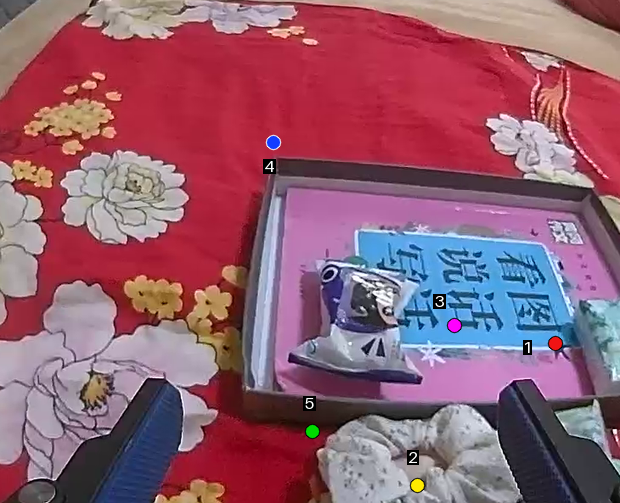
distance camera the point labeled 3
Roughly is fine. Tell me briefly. 35 cm from the camera.
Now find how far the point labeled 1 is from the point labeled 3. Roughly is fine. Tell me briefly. Straight line: 8 cm.
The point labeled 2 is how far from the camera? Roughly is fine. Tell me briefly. Depth: 23 cm.
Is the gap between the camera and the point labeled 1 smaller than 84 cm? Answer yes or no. Yes
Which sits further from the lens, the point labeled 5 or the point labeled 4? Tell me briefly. Farther: the point labeled 4
